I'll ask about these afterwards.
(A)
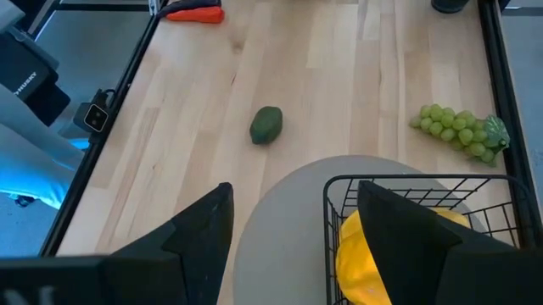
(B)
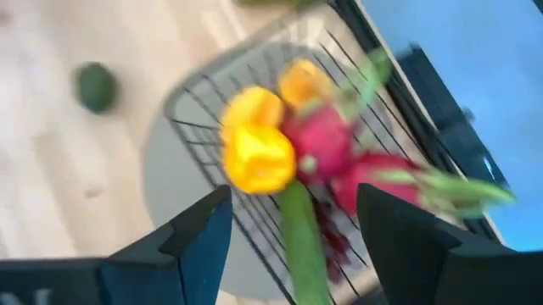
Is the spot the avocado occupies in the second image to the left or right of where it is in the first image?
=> left
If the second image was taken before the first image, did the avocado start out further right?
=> no
